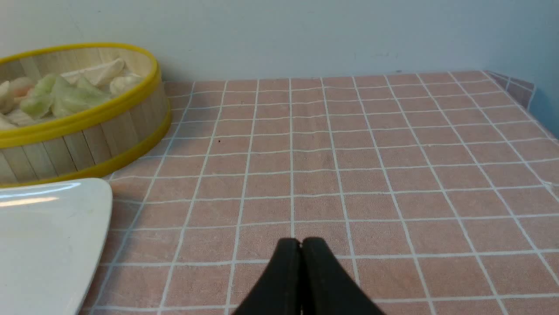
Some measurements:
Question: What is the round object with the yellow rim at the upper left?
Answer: It is a basket with pale and greenish items in it.

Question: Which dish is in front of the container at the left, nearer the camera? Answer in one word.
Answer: Plate

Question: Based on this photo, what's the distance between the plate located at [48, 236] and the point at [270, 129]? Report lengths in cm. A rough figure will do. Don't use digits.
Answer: twenty-six centimetres

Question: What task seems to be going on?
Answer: Possibly moving food between basket and plate

